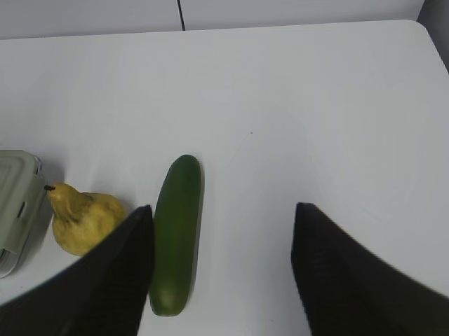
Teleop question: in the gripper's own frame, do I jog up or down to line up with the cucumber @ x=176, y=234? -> Down
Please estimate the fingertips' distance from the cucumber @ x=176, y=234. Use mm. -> About 230 mm
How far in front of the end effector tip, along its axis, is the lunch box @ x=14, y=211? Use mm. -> About 200 mm
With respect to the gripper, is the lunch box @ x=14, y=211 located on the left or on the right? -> Left
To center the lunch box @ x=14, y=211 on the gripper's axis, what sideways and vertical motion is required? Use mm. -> Left: 206 mm and down: 122 mm
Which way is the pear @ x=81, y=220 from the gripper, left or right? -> Left
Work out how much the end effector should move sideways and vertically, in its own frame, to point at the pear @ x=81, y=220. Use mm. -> Left: 133 mm and down: 122 mm
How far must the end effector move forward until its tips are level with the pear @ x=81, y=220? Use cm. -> About 18.2 cm
